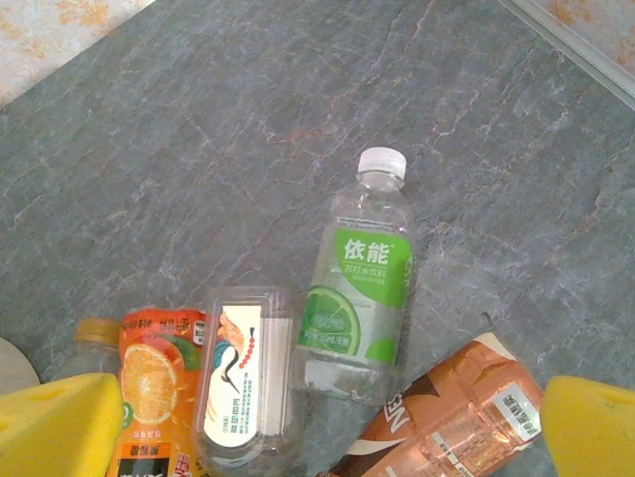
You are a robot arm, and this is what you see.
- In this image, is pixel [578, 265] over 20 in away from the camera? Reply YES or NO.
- NO.
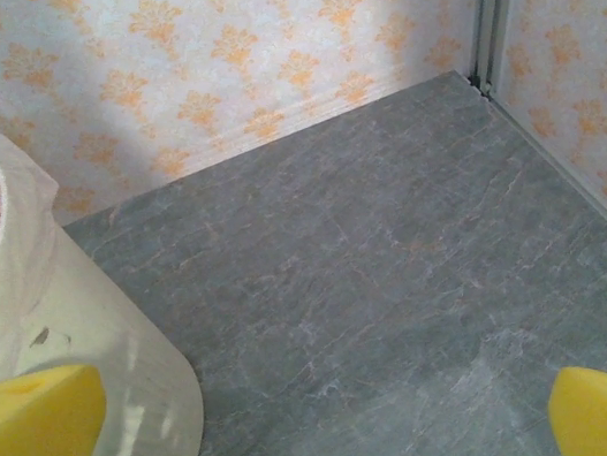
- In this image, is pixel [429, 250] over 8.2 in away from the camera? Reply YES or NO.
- YES.
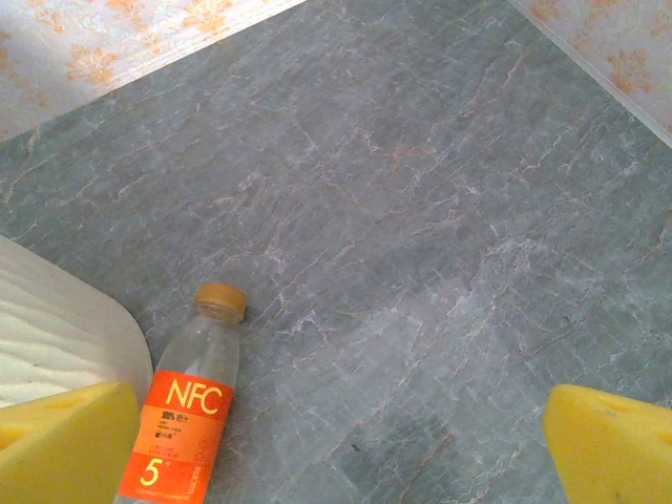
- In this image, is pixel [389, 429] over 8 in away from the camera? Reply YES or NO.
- YES.
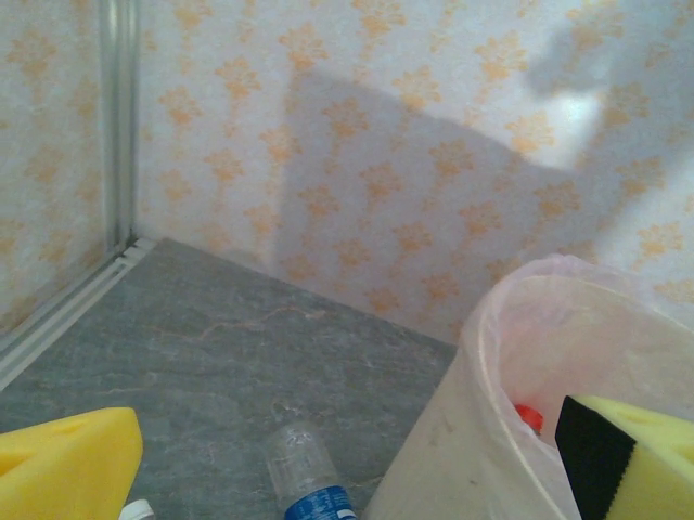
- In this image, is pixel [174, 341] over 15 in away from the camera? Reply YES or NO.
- YES.
